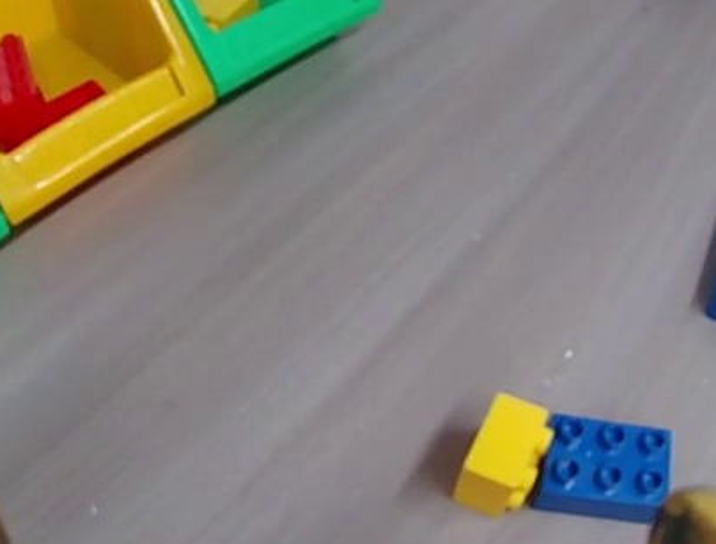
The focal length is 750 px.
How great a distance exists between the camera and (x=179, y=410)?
0.281m

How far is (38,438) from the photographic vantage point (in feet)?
0.883

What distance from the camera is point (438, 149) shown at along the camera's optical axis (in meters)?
0.372

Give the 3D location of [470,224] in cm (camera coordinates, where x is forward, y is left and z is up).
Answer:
(34.1, -5.2, 2.2)

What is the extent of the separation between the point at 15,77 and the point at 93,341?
147 mm

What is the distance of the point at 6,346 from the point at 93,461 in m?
0.072

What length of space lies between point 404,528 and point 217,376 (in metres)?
0.096

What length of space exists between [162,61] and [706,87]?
1.047 feet

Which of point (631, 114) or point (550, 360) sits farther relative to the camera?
point (631, 114)

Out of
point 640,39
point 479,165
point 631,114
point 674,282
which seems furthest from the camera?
point 640,39

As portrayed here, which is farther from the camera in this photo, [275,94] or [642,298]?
[275,94]

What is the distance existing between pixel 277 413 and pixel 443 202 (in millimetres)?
132

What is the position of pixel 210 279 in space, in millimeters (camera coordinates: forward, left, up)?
(320, 64, -3)

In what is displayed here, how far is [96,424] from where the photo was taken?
10.82 inches

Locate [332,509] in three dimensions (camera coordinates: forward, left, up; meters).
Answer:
(0.257, 0.008, -0.086)

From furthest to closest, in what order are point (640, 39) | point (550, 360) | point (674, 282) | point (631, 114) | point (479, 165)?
point (640, 39), point (631, 114), point (479, 165), point (674, 282), point (550, 360)

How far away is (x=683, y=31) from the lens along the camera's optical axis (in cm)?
44.5

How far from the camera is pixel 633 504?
0.237 meters

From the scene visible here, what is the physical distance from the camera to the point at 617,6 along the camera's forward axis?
1.513ft

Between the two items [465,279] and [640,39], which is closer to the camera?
[465,279]

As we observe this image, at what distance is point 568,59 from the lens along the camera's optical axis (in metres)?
0.420

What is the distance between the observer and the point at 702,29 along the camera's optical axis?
0.449 m

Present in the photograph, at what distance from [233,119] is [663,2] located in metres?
0.317
